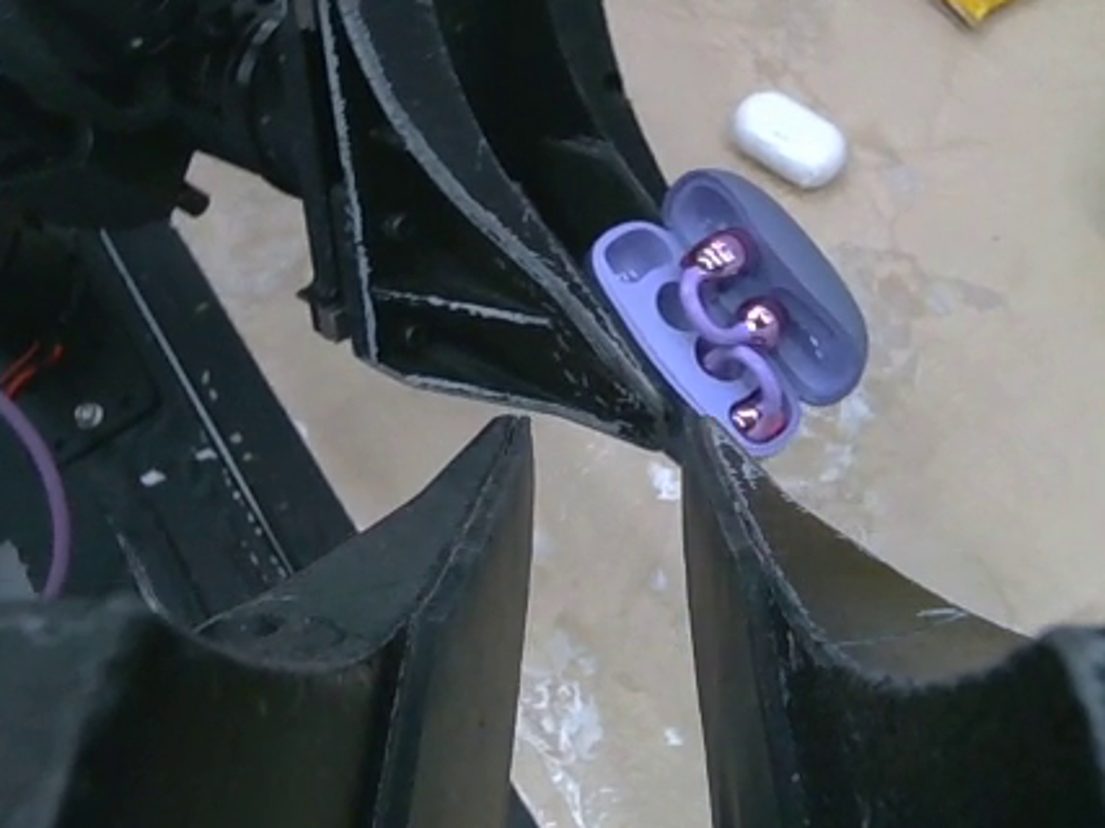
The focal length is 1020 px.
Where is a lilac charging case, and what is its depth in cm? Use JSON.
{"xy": [635, 260], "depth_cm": 23.6}
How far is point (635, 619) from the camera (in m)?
0.484
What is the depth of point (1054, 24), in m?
0.596
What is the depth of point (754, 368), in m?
0.220
